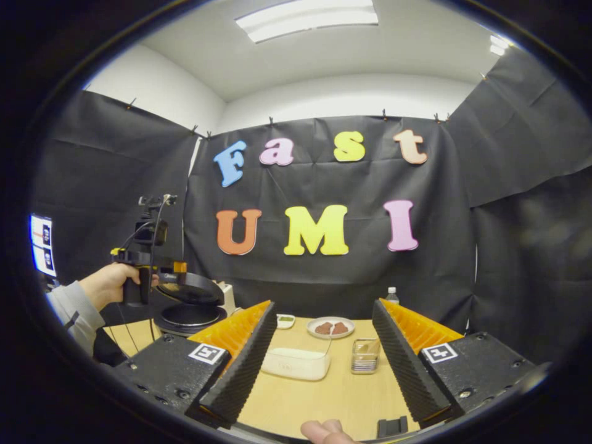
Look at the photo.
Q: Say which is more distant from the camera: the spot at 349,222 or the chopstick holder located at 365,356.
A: The spot at 349,222.
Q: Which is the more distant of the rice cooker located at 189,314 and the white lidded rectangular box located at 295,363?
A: The rice cooker.
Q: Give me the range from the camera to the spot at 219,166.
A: About 49.9 inches.
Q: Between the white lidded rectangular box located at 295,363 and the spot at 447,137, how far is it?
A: About 58.1 inches.
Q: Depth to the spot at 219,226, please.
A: About 46.5 inches.
